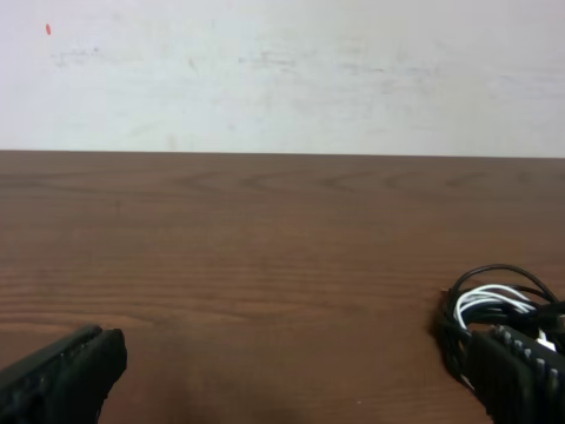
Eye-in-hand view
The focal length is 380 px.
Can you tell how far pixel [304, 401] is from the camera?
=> ~26.0 centimetres
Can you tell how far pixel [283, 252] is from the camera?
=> ~39.8 centimetres
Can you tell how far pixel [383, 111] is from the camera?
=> ~59.6 centimetres
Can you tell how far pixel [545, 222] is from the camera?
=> ~48.5 centimetres
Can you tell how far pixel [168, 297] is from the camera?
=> ~33.5 centimetres
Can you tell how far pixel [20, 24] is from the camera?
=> ~48.1 centimetres
